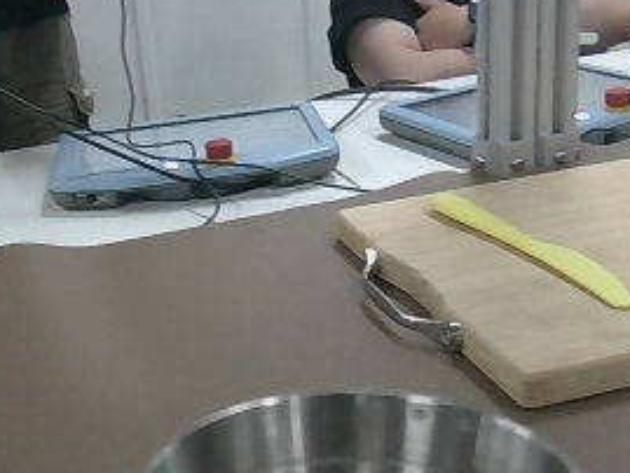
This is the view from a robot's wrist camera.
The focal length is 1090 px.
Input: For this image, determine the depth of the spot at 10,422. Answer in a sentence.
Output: The range from the camera to the spot at 10,422 is 48.0 cm.
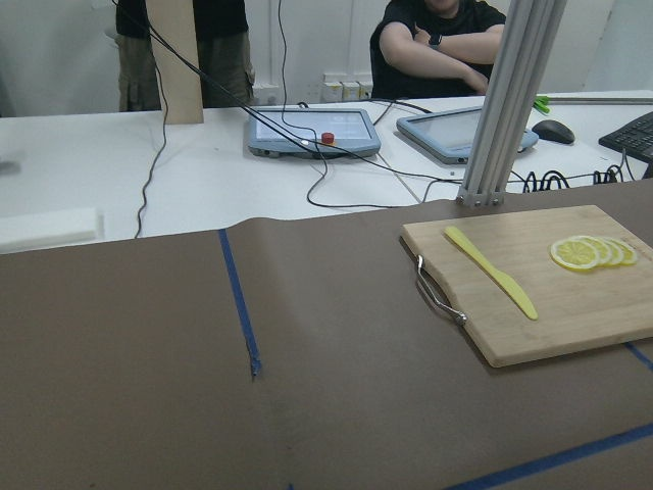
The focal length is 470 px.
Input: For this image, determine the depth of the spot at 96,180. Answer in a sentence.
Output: The range from the camera to the spot at 96,180 is 91.0 cm.
